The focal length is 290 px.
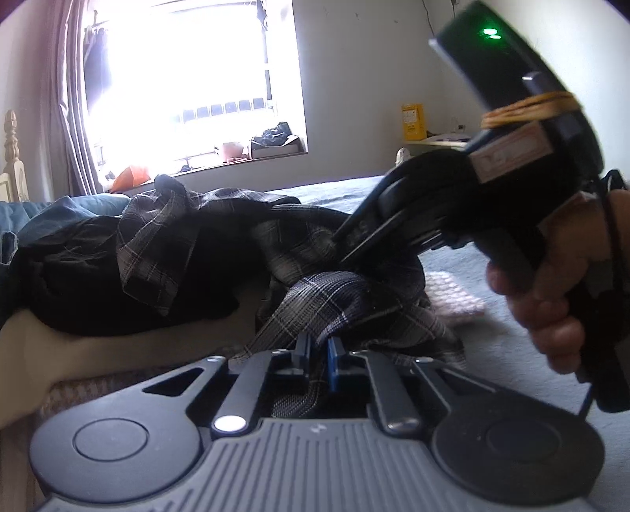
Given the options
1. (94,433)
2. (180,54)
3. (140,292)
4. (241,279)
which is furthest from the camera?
(180,54)

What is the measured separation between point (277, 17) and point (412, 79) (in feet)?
3.94

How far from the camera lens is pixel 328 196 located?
2.786ft

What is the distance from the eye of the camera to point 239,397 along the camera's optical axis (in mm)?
72

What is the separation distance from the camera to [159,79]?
175.6cm

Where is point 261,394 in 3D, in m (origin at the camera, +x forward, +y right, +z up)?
(0.074, -0.016, -0.034)

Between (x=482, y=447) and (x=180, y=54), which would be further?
(x=180, y=54)

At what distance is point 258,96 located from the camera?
83.79 inches

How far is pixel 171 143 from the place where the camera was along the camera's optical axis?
2.04 m

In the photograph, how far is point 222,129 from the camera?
7.065ft

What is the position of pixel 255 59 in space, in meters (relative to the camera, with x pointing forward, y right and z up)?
(1.978, -0.536, 1.762)

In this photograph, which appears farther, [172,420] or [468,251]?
[468,251]

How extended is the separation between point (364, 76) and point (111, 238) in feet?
7.10

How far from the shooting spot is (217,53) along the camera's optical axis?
185.1 cm

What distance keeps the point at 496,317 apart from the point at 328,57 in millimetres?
2128

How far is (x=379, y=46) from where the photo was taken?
1.74 meters

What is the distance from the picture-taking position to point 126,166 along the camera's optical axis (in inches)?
75.22

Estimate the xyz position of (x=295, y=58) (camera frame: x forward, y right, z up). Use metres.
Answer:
(1.671, -0.162, 1.472)

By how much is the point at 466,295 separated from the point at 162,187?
13.80 inches

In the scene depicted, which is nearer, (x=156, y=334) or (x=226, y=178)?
(x=156, y=334)

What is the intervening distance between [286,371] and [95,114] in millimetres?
2547

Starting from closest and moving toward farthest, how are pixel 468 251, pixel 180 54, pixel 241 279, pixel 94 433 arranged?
pixel 94 433 → pixel 241 279 → pixel 468 251 → pixel 180 54

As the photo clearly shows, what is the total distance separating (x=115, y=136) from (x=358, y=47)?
79.57 inches
